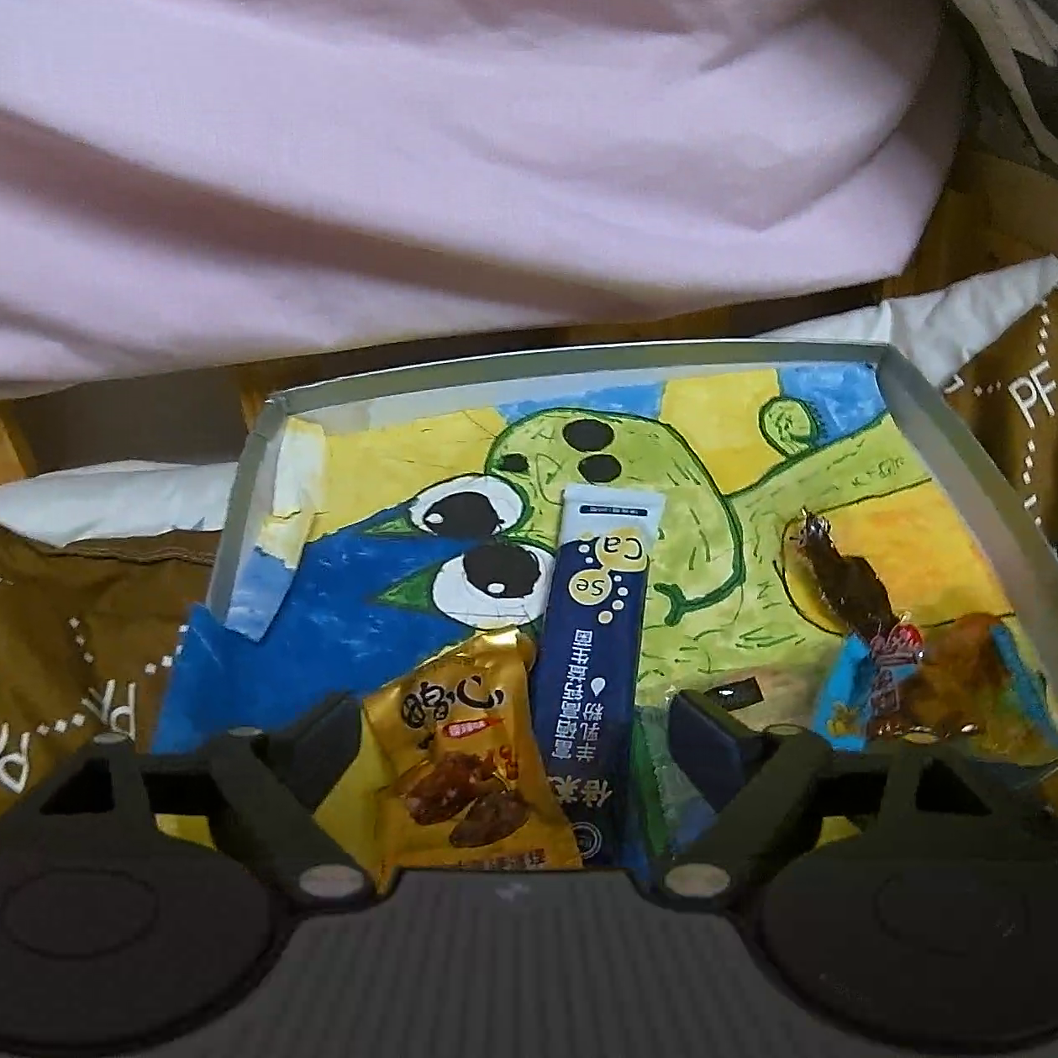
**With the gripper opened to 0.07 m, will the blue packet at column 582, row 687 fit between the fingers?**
Yes

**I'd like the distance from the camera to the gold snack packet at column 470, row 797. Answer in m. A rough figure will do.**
Roughly 0.19 m

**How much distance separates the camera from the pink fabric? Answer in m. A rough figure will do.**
Roughly 0.18 m

